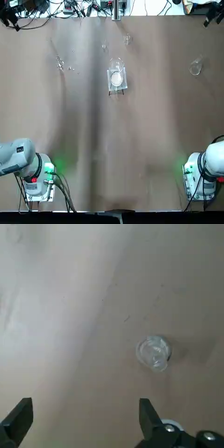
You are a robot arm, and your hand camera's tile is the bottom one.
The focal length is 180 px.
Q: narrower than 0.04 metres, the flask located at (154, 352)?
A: No
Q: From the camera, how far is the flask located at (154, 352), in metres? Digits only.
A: 0.496
